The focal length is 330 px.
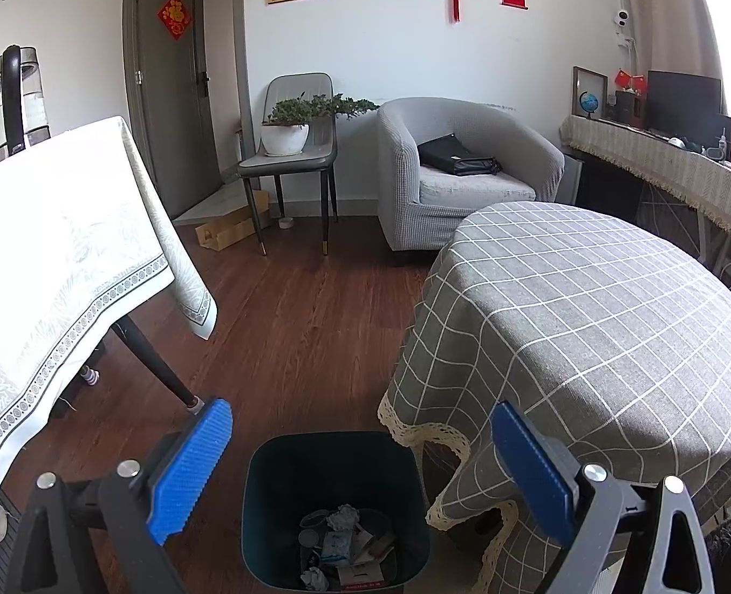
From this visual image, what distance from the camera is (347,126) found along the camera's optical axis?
1555 millimetres

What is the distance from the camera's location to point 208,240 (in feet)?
5.225

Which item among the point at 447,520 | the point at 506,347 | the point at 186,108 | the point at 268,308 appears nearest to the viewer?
the point at 506,347

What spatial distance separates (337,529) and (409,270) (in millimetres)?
1011

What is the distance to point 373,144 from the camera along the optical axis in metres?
1.611

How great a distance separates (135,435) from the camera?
0.683 metres

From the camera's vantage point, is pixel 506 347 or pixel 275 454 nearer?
pixel 506 347

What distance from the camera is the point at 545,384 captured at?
19.6 centimetres

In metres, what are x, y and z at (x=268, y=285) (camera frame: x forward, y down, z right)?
(1.271, -0.046, -0.381)

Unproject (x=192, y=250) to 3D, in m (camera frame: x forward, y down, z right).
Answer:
(1.614, -0.261, -0.933)

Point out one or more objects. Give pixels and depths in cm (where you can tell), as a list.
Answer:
- potted plant (292,128): 126.5 cm
- glass kettle (12,107)
- grey armchair (465,177): 121.5 cm
- long desk (686,177)
- dark teal trash bin (334,511): 55.1 cm
- pale patterned cloth (39,274)

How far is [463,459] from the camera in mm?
336

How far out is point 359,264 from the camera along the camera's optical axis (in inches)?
54.41

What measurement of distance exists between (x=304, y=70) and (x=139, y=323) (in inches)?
56.32

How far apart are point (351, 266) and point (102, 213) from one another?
42.09 inches

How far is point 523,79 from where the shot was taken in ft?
4.355

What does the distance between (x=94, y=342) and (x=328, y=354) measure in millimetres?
678

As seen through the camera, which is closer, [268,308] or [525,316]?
[525,316]
